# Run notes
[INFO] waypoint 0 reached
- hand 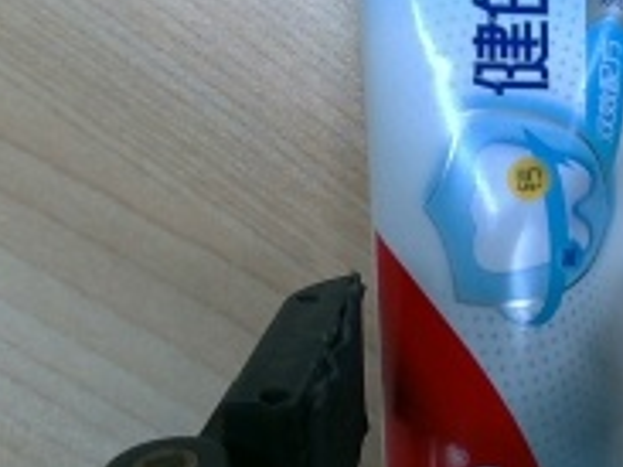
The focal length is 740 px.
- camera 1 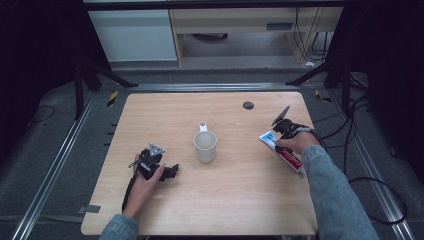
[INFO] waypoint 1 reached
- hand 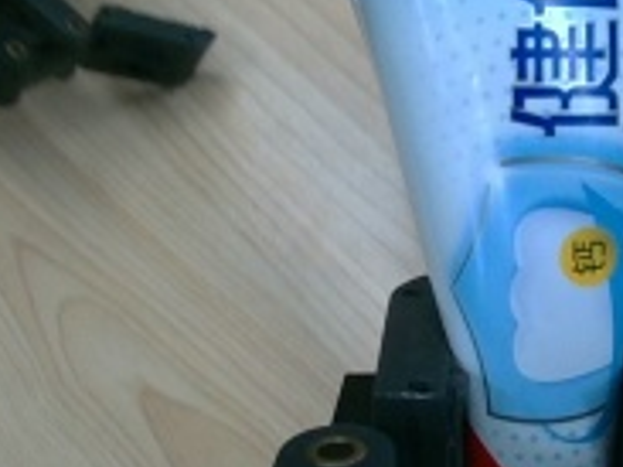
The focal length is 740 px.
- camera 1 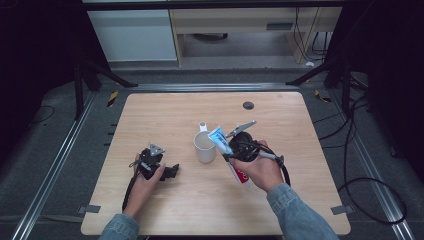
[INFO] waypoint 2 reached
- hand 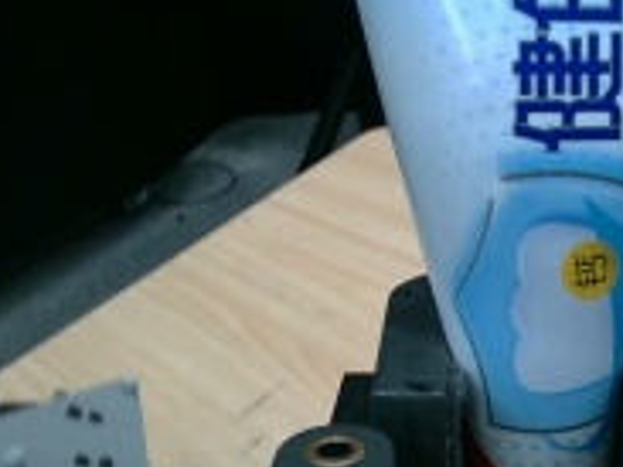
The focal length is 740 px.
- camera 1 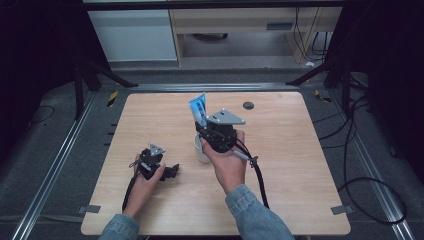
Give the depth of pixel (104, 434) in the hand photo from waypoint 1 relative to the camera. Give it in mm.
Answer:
235
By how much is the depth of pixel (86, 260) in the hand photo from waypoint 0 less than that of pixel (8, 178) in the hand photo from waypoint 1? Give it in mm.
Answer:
147
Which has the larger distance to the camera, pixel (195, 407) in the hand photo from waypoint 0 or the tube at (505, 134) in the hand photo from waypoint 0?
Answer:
pixel (195, 407) in the hand photo from waypoint 0
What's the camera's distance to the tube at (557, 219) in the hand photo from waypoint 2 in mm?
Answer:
71
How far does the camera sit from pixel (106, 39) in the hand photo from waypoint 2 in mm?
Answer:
1459
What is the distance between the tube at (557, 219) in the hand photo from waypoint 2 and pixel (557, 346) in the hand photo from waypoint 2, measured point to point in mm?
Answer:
14
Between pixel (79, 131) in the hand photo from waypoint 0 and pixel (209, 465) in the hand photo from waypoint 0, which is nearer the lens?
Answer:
pixel (209, 465) in the hand photo from waypoint 0
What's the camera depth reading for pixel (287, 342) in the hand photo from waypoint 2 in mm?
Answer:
441
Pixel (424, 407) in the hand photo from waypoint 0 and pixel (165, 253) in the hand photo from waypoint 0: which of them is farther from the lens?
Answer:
pixel (165, 253) in the hand photo from waypoint 0
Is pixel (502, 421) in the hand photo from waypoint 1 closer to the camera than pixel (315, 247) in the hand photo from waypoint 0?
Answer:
Yes.
